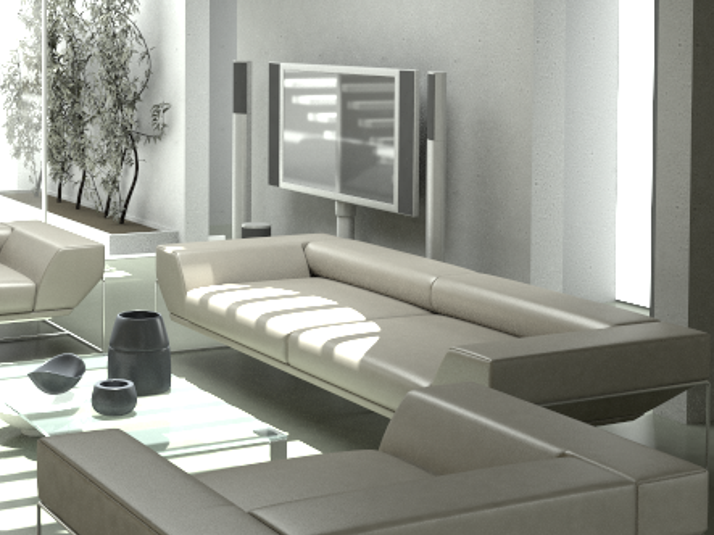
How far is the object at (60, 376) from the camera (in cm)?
584.8
